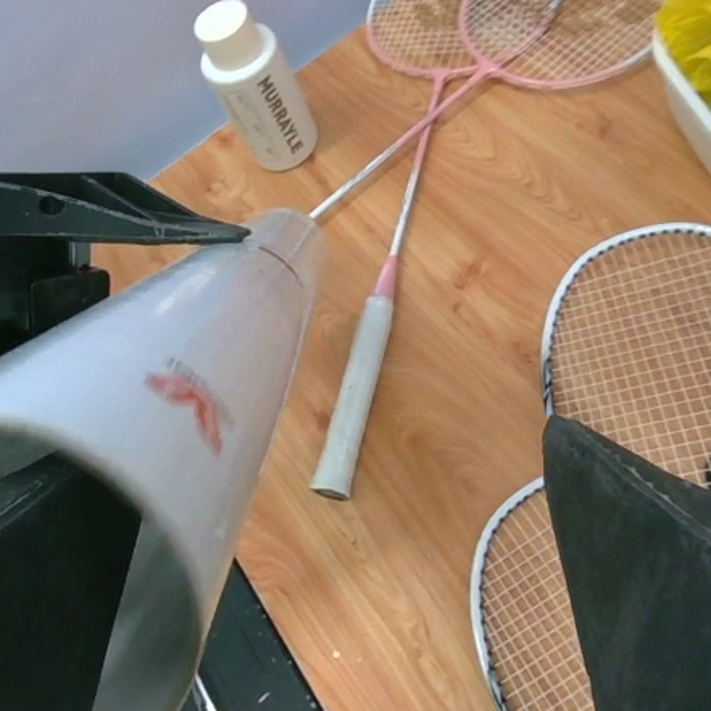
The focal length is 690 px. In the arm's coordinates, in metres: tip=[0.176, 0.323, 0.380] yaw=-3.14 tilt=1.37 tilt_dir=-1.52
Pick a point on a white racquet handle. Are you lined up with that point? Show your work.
White racquet handle: at (331, 484)
Going straight down, the gripper lands at: (482, 621)
Error right in the picture ~ -0.099 m
Error up in the picture ~ 0.095 m
Picture right, in the arm's axes = (cos(yaw), sin(yaw)) = (cos(-3.14), sin(-3.14)) = (-1.000, -0.002)
Picture up, in the arm's axes = (-sin(yaw), cos(yaw)) = (0.002, -1.000)
Move = error right * picture right + error up * picture up = -0.099 * (-1.000, -0.002) + 0.095 * (0.002, -1.000) = (0.099, -0.095) m
Target = tip + move = (0.176, 0.323) + (0.099, -0.095) = (0.275, 0.228) m
Distance to move = sqrt(0.099**2 + (-0.095)**2) = 0.137 m
Lined up (within 0.02 m)? 0.137 >= 0.02, so no
